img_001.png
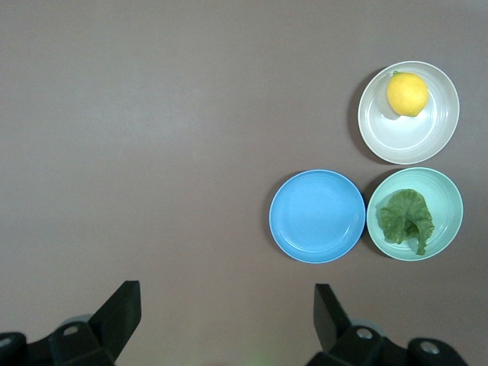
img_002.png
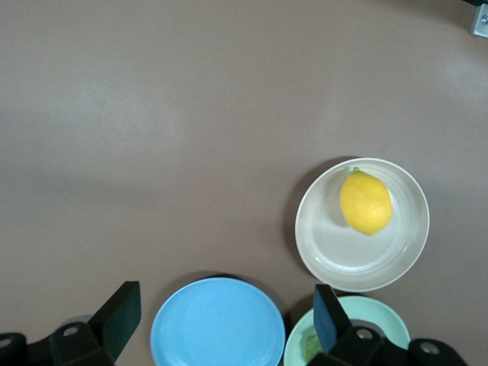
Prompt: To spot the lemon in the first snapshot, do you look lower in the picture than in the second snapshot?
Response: No

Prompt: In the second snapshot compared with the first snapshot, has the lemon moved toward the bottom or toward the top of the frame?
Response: Toward the bottom

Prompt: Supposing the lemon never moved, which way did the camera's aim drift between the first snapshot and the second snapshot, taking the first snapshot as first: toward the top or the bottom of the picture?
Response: The top

